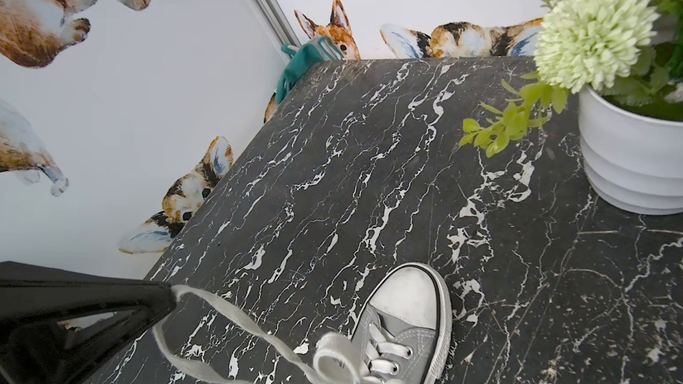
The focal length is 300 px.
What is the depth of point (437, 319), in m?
0.260
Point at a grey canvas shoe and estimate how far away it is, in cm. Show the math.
Location: (400, 335)
Endpoints: (358, 321), (441, 373)
Apparent span = √((441 − 358)² + (373 − 321)²) = 98 px
Physical span ≈ 8.5 cm
Depth = focal length × physical span / apparent span = 300 × 8.5 / 98 = 26.0 cm
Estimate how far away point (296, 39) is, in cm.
71.1
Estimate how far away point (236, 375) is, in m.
0.364
